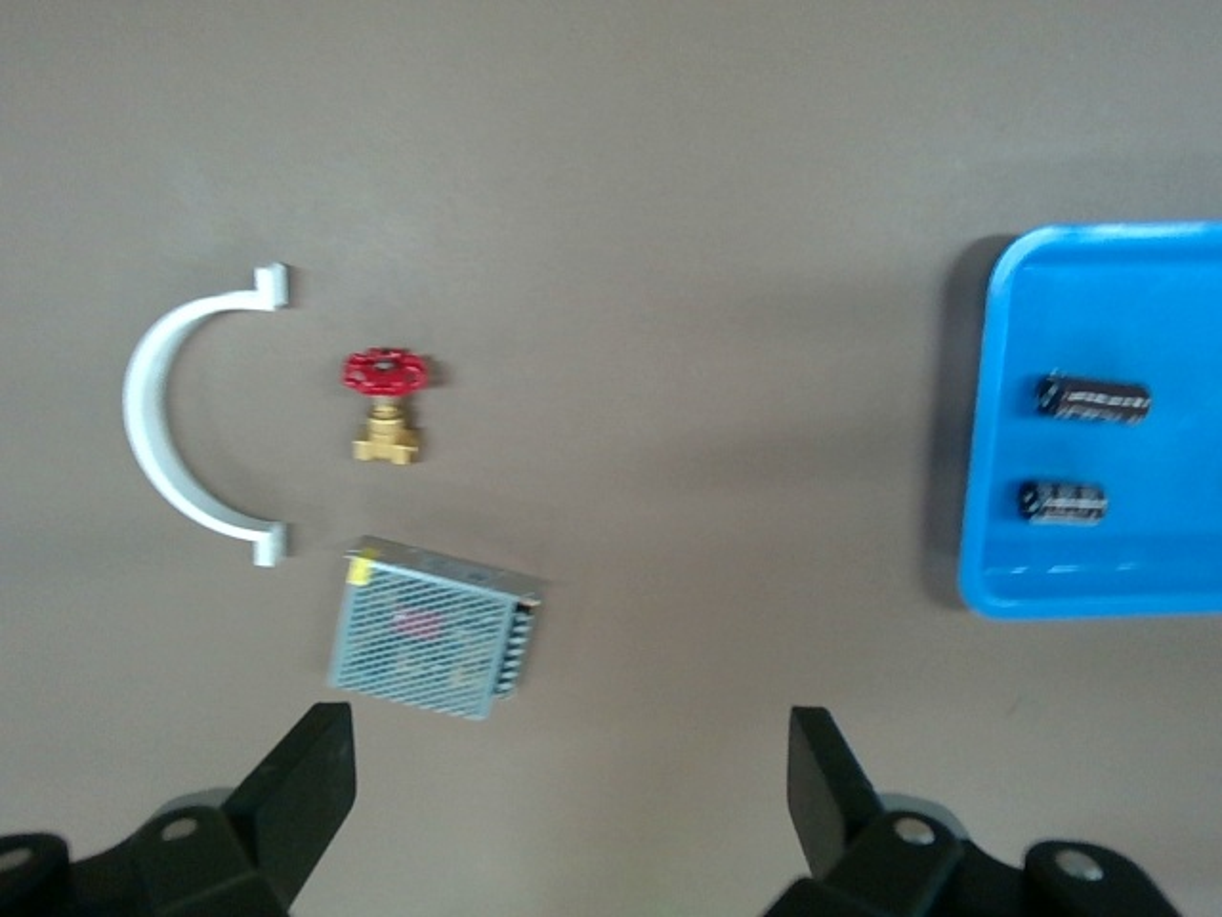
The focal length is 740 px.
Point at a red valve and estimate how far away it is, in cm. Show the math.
Position in the image: (384, 371)
Edge pixels: (344, 372), (426, 372)
Size in pixels = 426 - 344 = 82 px
Real size ≈ 4.9 cm
Distance from the camera = focal length · real size / size in pixels = 740 · 4.9 / 82 = 44.2 cm
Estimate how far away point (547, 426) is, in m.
0.504
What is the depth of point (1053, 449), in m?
0.518
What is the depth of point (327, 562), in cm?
52.4
